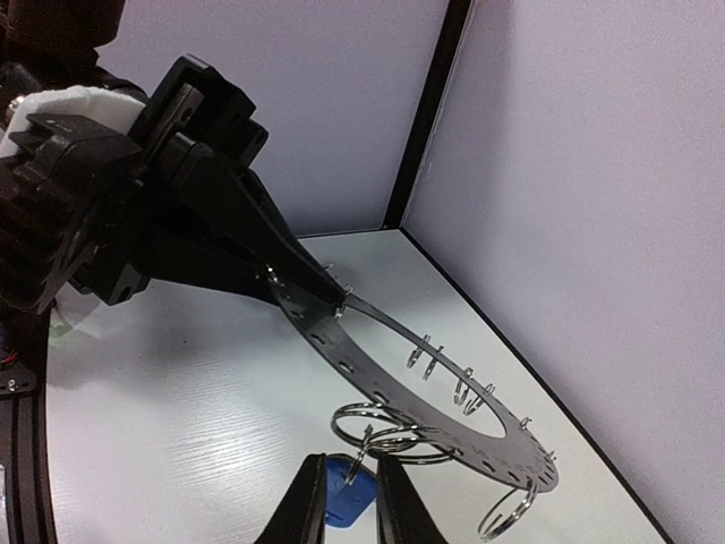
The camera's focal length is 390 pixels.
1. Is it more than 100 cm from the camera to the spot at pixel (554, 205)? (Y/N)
N
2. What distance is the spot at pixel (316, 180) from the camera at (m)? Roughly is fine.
0.78 m or so.
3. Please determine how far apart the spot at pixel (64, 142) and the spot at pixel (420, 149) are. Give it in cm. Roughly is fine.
86 cm or so.
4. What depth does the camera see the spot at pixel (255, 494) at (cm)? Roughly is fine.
I'd say 36 cm.
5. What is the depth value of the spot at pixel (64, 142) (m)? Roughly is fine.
0.05 m.
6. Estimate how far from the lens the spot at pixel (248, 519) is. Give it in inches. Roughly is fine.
Its depth is about 13 in.
